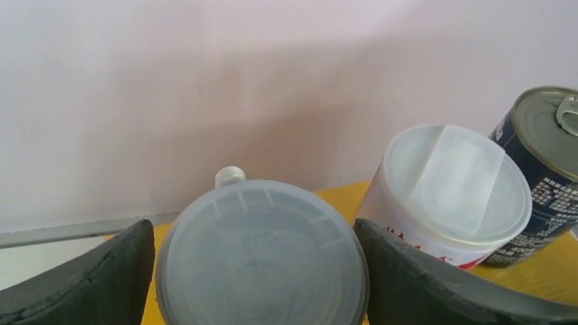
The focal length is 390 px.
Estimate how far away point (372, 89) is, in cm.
54.1
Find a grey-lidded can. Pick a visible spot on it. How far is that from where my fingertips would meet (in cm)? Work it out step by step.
Where the fingertips would meet: at (253, 229), depth ~ 14.9 cm
Grey-lidded can: at (536, 134), depth ~ 21.7 cm
Forward = object depth - fingertip depth = 21.7 - 14.9 = 6.8 cm
Right of the fingertips ~ 15.7 cm
Down from the fingertips ~ -4.5 cm
Total distance = sqrt(forward**2 + right**2 + down**2) = sqrt(6.8**2 + 15.7**2 + (-4.5)**2) = 17.7 cm
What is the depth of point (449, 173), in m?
0.17
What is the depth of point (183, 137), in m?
0.55
